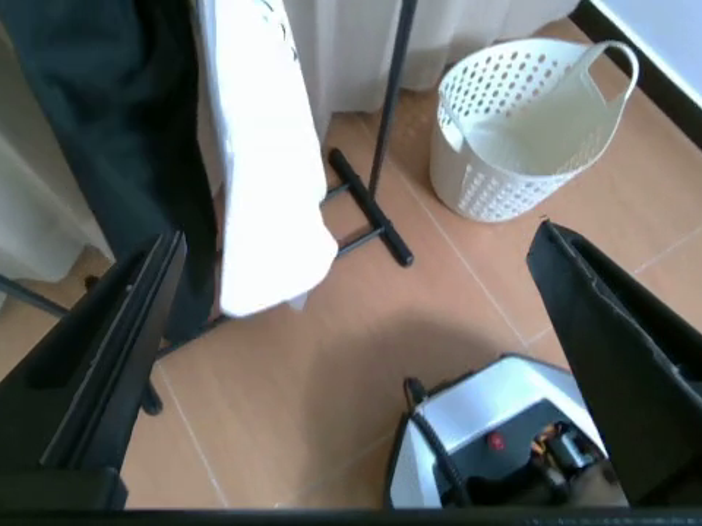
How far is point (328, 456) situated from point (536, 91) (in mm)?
1096

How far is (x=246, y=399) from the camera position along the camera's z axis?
1187 mm

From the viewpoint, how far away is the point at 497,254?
135.6 centimetres

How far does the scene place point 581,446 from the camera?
98.2 cm

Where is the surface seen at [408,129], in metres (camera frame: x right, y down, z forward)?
(0.179, -0.422, 1.506)

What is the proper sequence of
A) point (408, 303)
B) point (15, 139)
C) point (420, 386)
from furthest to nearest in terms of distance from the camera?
point (408, 303)
point (420, 386)
point (15, 139)

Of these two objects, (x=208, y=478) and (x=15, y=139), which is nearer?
(x=15, y=139)

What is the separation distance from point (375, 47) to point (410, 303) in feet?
2.163

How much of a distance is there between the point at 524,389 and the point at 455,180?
20.81 inches

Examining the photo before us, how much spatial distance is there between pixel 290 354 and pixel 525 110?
37.03 inches

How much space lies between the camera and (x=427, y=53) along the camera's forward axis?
133.1 centimetres

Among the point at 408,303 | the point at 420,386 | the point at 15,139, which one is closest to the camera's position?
the point at 15,139

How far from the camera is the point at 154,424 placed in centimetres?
115.0

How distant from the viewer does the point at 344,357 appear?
123.6 centimetres

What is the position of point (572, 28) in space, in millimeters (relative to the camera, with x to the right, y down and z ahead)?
(744, -793, 1635)

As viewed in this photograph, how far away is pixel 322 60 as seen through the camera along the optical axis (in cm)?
110.4

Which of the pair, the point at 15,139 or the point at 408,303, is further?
the point at 408,303

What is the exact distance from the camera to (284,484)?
3.659ft

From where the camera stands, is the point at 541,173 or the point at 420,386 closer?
the point at 420,386

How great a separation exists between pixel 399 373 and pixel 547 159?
2.352 feet

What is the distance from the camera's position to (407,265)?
4.359 feet

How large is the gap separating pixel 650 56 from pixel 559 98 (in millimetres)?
521

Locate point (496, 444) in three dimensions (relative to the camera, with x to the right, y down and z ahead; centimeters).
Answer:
(28.1, 35.4, 93.8)
